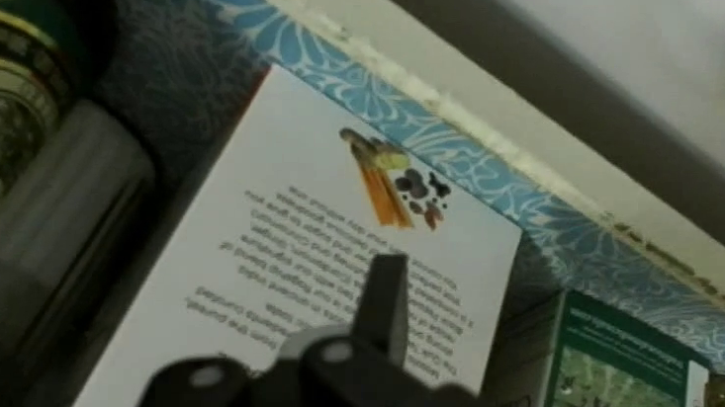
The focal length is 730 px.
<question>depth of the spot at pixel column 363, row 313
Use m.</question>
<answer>0.131 m</answer>
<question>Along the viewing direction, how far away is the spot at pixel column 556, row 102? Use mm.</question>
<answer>330 mm</answer>
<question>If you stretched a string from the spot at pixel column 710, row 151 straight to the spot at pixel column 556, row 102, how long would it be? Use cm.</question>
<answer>7.6 cm</answer>
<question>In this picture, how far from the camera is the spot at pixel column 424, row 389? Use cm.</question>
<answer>9.8 cm</answer>
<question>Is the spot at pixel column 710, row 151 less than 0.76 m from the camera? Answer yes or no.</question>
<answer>yes</answer>
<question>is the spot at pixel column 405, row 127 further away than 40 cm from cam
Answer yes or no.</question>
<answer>no</answer>
